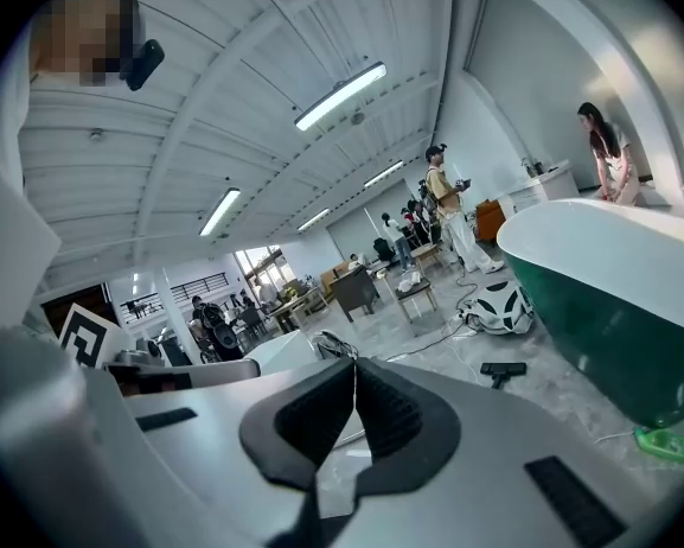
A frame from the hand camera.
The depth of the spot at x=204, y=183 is 2086 millimetres.
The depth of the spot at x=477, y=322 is 1191 millimetres.
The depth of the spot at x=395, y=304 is 2688 millimetres.
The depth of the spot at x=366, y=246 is 4913 millimetres.
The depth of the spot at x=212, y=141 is 1551 millimetres.
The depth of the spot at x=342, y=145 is 2953 millimetres.
